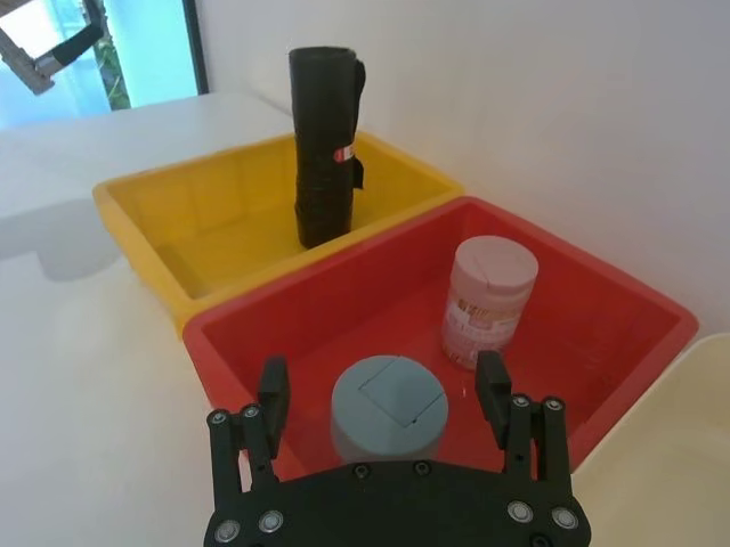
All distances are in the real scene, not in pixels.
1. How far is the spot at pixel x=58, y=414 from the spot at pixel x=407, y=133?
Approx. 0.376 metres.
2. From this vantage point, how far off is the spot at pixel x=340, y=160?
Approx. 0.332 metres.
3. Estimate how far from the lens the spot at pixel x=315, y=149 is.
Approx. 0.327 metres.
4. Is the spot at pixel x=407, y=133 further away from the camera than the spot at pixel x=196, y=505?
Yep.
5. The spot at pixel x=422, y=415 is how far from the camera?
Approx. 0.169 metres.
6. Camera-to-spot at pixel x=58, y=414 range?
Approx. 0.273 metres.
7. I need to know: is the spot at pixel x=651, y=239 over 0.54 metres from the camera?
Nope.
